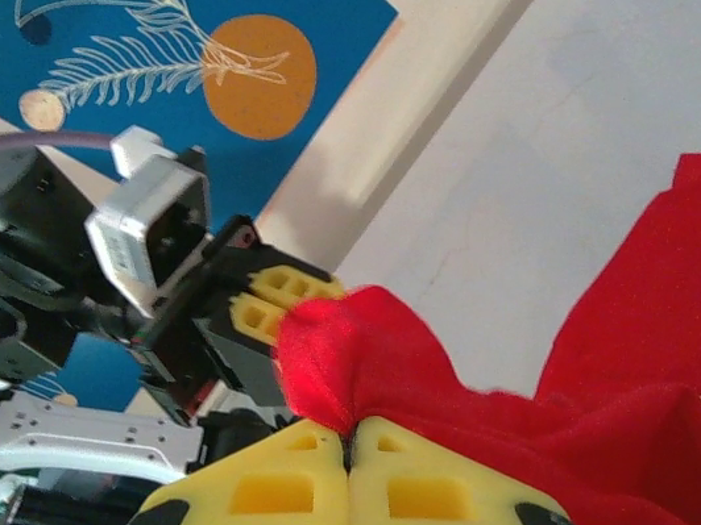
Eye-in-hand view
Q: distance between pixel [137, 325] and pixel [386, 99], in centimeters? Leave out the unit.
59.6

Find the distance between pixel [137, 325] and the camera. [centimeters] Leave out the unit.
26.3

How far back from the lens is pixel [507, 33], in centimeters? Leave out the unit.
76.0

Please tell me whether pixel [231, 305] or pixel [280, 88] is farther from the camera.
pixel [280, 88]

